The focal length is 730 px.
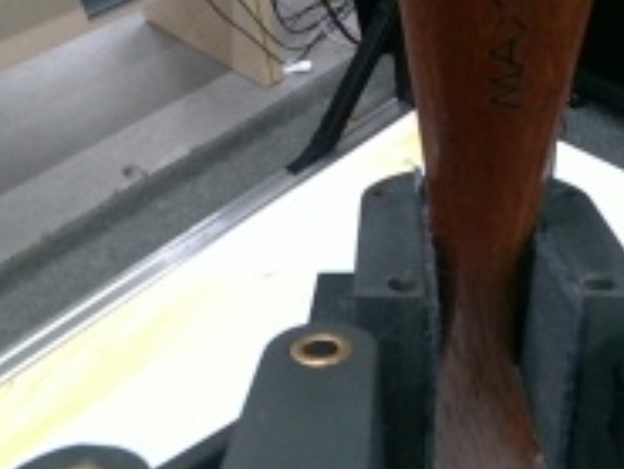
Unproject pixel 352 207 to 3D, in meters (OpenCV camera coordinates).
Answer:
(0.033, -0.022, 0.583)

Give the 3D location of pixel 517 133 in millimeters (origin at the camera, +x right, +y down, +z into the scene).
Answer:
(22, -11, 77)

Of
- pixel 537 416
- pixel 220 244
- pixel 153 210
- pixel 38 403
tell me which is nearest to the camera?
pixel 537 416

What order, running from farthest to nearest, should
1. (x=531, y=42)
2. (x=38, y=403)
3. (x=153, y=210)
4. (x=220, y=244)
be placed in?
(x=153, y=210)
(x=220, y=244)
(x=38, y=403)
(x=531, y=42)

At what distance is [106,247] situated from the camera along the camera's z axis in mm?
1438

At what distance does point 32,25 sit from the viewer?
1.347m

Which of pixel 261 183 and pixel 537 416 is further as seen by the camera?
pixel 261 183

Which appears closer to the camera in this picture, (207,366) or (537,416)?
(537,416)

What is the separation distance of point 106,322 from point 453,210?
48.7 centimetres

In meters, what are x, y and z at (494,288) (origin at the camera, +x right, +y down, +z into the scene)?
(0.023, 0.007, 0.092)

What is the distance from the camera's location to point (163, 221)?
1.474 m

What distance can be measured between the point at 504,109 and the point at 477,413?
0.051 m

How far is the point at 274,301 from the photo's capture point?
519 millimetres

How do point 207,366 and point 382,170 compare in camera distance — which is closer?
point 207,366

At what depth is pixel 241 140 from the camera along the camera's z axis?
1.623 meters

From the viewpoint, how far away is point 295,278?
21.05 inches

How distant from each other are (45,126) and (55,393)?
4.509ft

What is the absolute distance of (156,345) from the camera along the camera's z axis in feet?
1.691

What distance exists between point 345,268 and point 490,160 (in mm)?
455

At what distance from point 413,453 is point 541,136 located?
3.8 centimetres

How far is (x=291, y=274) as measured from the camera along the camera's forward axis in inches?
21.16

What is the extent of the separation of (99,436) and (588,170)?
1.320 ft

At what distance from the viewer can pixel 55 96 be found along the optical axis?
183.7 centimetres
